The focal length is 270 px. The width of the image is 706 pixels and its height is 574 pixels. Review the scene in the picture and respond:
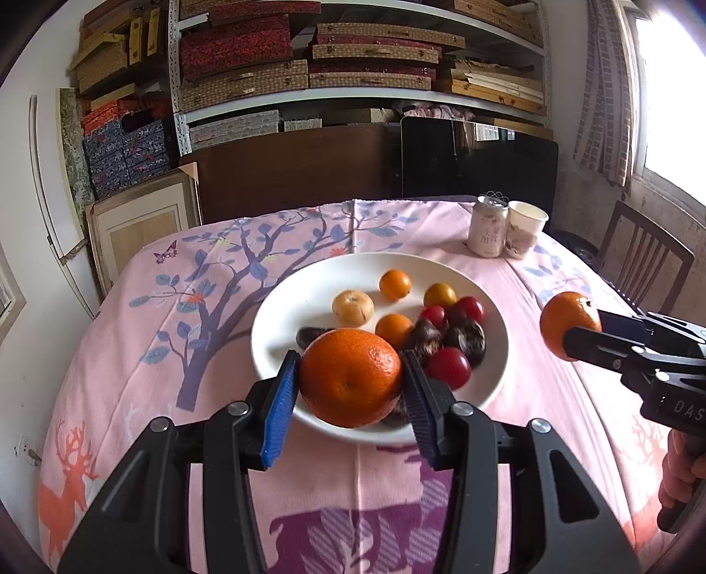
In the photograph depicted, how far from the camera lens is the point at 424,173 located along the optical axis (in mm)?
1049

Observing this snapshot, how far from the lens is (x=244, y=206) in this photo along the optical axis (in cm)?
104.9

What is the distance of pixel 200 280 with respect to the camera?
1.259 feet

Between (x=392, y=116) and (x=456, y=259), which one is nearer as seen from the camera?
(x=456, y=259)

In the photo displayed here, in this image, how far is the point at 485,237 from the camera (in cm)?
39.1

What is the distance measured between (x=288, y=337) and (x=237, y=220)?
38.1cm

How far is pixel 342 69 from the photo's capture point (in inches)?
33.78

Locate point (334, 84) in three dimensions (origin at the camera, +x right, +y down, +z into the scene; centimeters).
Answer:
(-5.9, -83.4, 86.4)

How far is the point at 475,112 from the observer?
3.562 feet

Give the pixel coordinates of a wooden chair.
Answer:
(644, 261)

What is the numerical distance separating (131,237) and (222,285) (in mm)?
985

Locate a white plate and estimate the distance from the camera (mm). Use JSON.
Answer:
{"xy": [309, 287], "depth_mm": 327}

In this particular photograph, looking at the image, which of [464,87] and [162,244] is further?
[464,87]

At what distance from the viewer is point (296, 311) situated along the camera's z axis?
30.3 centimetres

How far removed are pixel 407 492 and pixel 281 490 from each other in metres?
0.095

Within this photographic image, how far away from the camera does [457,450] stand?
2.54 inches

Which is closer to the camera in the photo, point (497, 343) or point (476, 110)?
point (497, 343)

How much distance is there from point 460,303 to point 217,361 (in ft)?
0.862

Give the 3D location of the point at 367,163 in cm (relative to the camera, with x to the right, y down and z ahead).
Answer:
(7.6, -53.7, 105.6)
